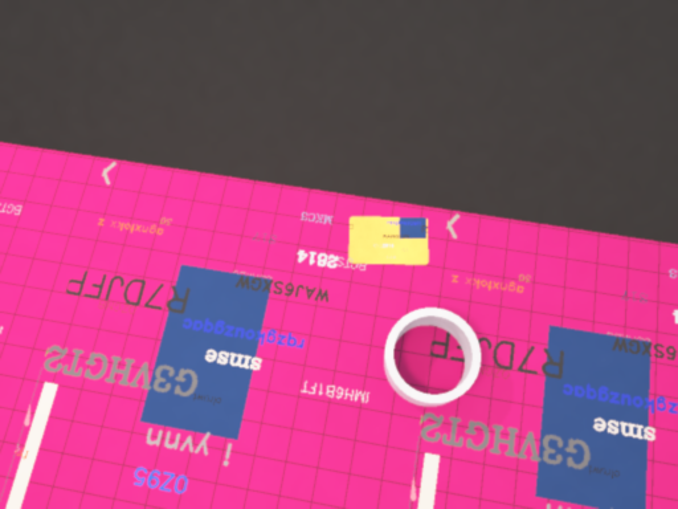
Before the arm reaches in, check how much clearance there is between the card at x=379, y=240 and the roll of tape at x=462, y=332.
2 inches
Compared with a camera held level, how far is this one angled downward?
72 deg
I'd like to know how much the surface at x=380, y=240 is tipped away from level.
0 deg
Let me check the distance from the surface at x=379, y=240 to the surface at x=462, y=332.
6 inches
